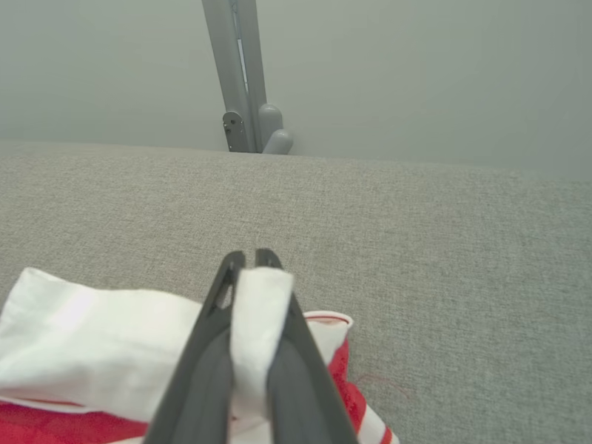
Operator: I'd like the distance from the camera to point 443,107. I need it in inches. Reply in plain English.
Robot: From the viewpoint of this photo, point 443,107 is 18.8 in away.
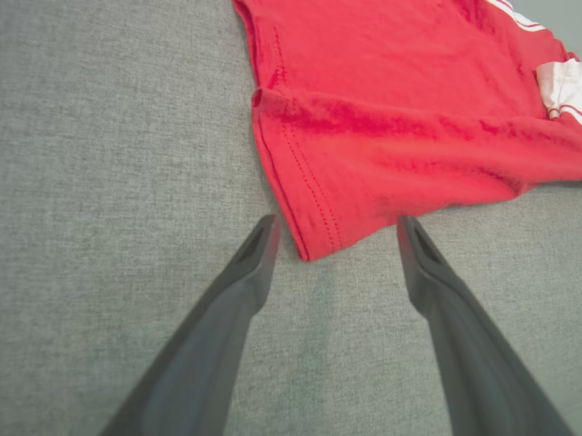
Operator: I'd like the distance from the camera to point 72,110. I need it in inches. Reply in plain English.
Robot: From the viewpoint of this photo, point 72,110 is 5.1 in away.
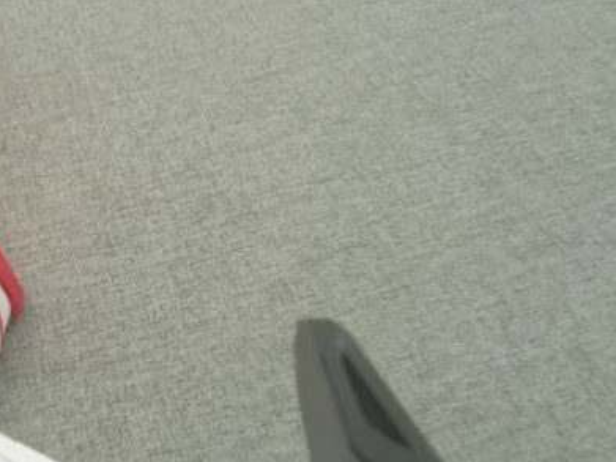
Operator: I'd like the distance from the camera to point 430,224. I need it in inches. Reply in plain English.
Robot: From the viewpoint of this photo, point 430,224 is 7.9 in away.
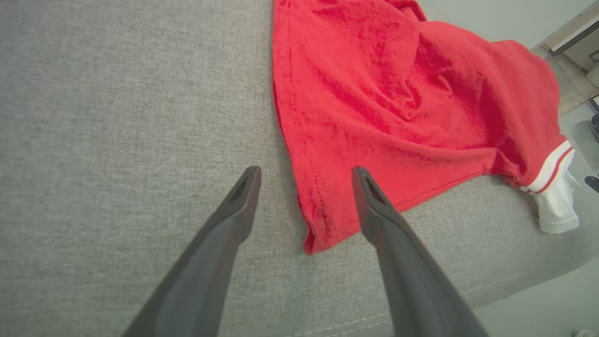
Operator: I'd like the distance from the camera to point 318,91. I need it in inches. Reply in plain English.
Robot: From the viewpoint of this photo, point 318,91 is 6.2 in away.
